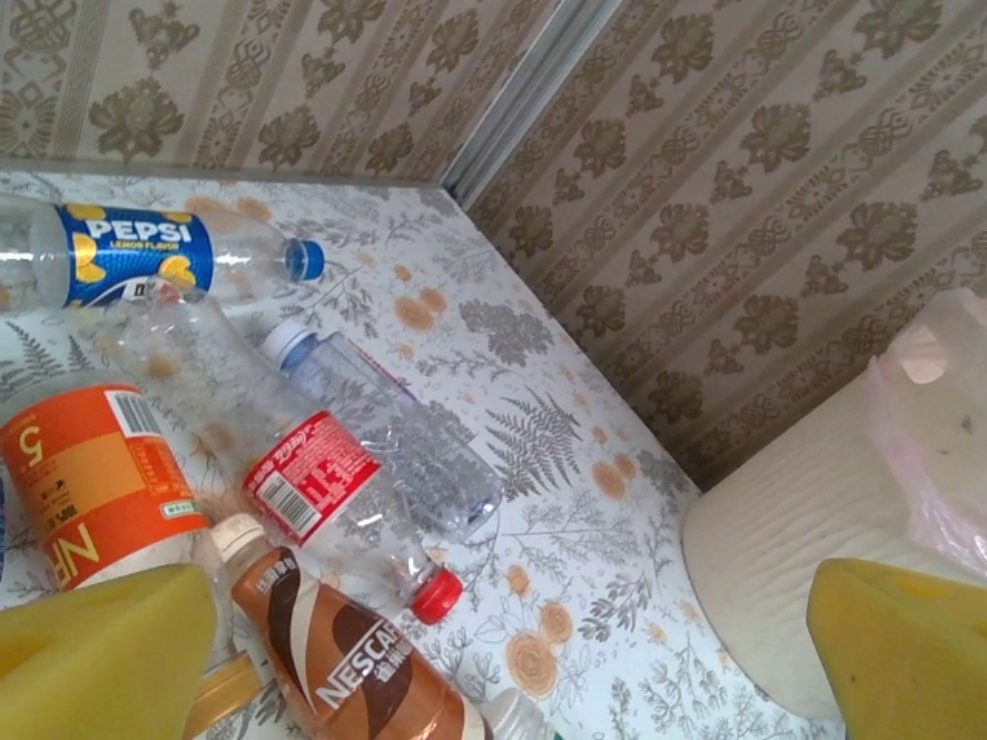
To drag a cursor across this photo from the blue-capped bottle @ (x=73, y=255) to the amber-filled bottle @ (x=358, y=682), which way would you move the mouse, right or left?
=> right
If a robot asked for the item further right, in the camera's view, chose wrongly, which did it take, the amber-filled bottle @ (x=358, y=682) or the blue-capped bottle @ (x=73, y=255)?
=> the blue-capped bottle
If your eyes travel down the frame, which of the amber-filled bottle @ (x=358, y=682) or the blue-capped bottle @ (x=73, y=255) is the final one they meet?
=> the amber-filled bottle
